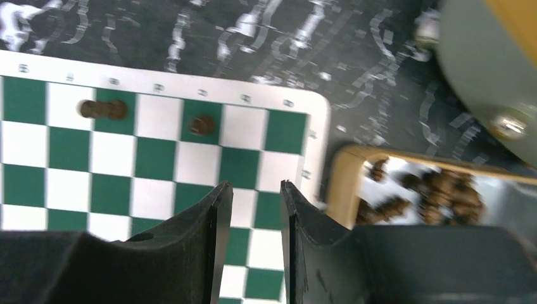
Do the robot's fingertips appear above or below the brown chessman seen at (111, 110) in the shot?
Below.
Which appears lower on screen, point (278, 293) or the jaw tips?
Point (278, 293).
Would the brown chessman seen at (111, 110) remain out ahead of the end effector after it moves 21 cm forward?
No.
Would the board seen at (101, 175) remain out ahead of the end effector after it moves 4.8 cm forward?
Yes.
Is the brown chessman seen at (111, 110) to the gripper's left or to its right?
Left.
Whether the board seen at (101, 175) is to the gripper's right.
No.
